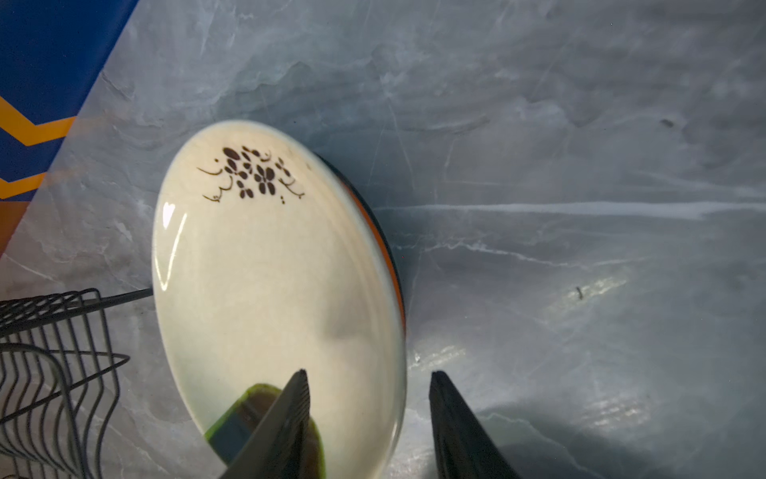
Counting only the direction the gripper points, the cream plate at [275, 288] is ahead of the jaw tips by 54 millimetres.
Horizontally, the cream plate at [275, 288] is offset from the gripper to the left.
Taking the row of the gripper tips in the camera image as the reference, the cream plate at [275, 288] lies above it.
